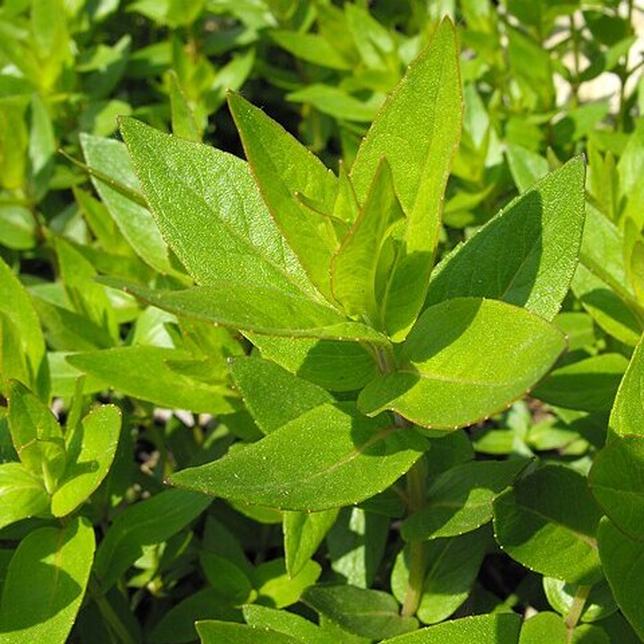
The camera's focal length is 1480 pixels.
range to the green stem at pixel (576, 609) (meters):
0.368
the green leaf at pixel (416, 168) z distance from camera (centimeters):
32.5
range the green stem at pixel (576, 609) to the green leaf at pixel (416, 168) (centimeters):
12.2
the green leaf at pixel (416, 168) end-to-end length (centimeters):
7.0
